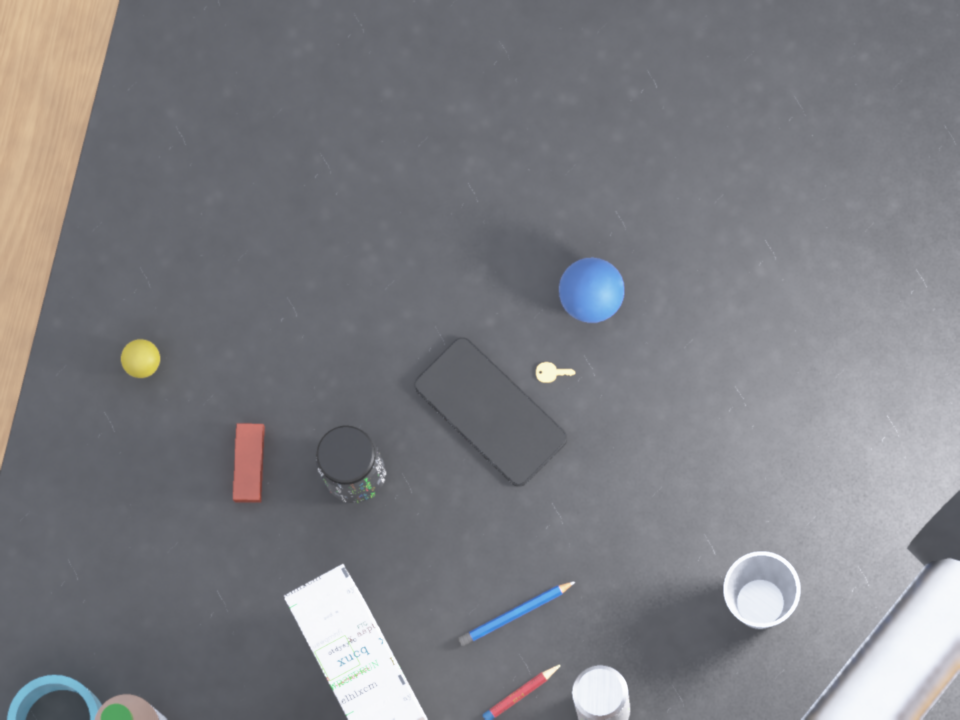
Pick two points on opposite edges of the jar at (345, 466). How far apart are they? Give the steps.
True span ≈ 6.2 cm
Opposite edges: (323, 477), (378, 450)
Span in pixels = √((378 − 323)² + (477 − 450)²) = 61 px
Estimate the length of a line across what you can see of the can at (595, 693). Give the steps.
True span ≈ 5.2 cm
Opposite edges: (573, 693), (627, 693)
Span in pixels = 627 − 573 = 54 px
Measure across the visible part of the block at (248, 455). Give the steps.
True span ≈ 8.0 cm
Opposite edges: (247, 501), (250, 424)
Span in pixels = √((250 − 247)² + (501 − 424)²) = 77 px
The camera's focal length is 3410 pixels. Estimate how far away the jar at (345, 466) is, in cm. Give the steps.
Depth = focal length × true span / span in pixels = 3410 × 6.2 / 61 = 346.6 cm
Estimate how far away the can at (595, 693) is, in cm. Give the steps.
Depth = focal length × true span / span in pixels = 3410 × 5.2 / 54 = 328.4 cm
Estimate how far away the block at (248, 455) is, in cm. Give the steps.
Depth = focal length × true span / span in pixels = 3410 × 8.0 / 77 = 354.3 cm
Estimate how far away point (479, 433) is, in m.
3.487
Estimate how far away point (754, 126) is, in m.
3.553
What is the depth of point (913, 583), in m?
3.077
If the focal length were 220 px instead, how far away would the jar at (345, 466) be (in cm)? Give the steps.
Depth = focal length × true span / span in pixels = 220 × 6.2 / 61 = 22.4 cm
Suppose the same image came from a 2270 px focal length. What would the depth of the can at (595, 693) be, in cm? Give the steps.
Depth = focal length × true span / span in pixels = 2270 × 5.2 / 54 = 218.6 cm
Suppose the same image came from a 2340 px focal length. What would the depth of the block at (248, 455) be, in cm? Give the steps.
Depth = focal length × true span / span in pixels = 2340 × 8.0 / 77 = 243.1 cm
